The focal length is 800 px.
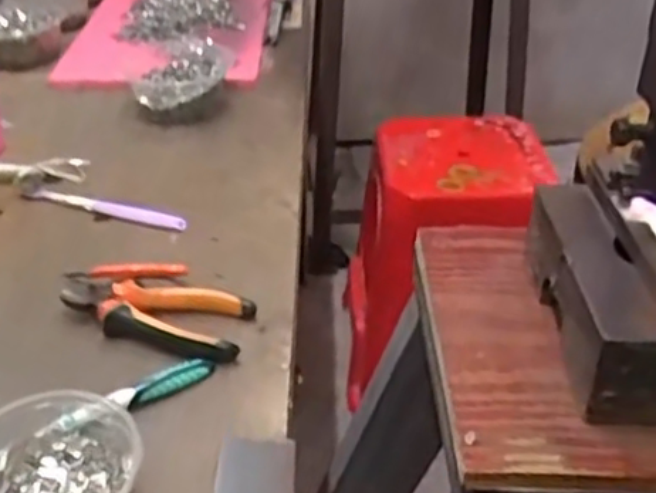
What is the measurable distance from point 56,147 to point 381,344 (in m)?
0.747

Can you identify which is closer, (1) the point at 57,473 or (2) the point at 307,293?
(1) the point at 57,473

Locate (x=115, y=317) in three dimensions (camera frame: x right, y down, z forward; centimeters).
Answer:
(-16.2, 5.4, 60.9)

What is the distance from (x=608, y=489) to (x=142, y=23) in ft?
2.875

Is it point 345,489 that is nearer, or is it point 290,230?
point 290,230

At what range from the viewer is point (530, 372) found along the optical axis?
25.38 inches

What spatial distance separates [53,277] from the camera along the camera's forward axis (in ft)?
2.194

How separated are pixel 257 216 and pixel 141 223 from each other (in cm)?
11.0

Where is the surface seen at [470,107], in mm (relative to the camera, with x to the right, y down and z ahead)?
(394, -387, 2249)

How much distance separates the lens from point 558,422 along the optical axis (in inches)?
23.92

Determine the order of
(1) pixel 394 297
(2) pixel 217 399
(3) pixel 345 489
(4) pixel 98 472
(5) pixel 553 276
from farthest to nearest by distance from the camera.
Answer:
(1) pixel 394 297 → (3) pixel 345 489 → (5) pixel 553 276 → (2) pixel 217 399 → (4) pixel 98 472

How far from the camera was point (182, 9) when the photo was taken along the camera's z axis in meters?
1.185

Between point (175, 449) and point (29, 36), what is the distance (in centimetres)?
68.2

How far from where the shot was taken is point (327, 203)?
2018 millimetres

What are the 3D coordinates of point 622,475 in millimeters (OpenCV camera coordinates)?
(198, 154, 576)

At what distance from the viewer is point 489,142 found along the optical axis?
4.783 feet

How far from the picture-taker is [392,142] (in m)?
1.378

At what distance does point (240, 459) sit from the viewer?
0.514 m

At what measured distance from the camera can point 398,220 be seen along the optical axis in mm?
1349

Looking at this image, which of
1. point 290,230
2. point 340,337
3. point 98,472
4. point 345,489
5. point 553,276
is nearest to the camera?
point 98,472

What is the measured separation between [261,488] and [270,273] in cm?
21.8

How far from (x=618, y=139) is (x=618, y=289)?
109mm

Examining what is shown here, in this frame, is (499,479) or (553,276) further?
(553,276)
